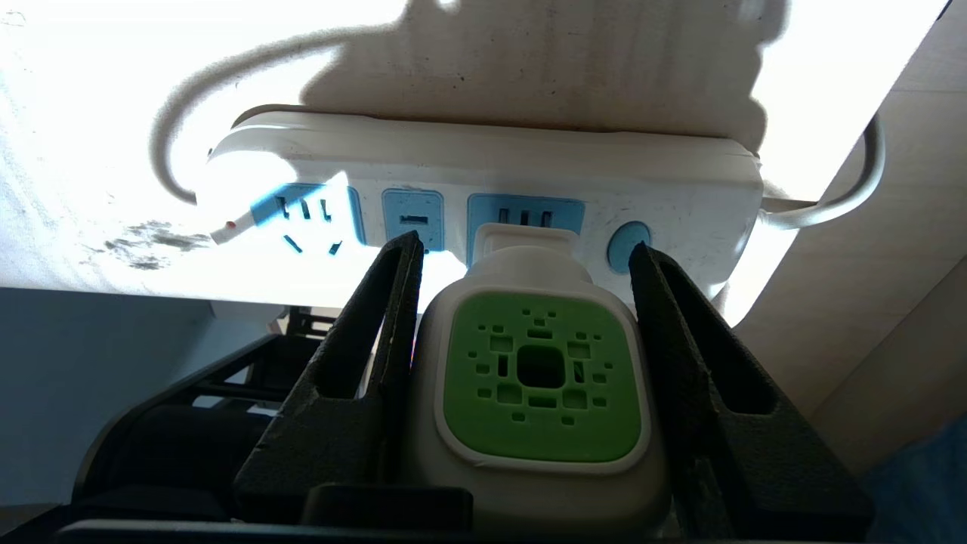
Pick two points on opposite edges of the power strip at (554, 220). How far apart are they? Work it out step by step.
Actual span ≈ 17.5 cm
Edges: (198, 199), (749, 232)
Span in pixels = √((749 - 198)² + (232 - 199)²) = 552 px
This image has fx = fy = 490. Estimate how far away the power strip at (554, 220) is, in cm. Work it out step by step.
Depth = focal length · actual span / span in pixels = 490 · 17.5 / 552 = 15.5 cm
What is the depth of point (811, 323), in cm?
132.6
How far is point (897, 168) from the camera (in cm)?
100.7
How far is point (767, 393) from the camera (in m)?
0.08
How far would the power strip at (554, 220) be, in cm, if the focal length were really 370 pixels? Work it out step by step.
Depth = focal length · actual span / span in pixels = 370 · 17.5 / 552 = 11.7 cm
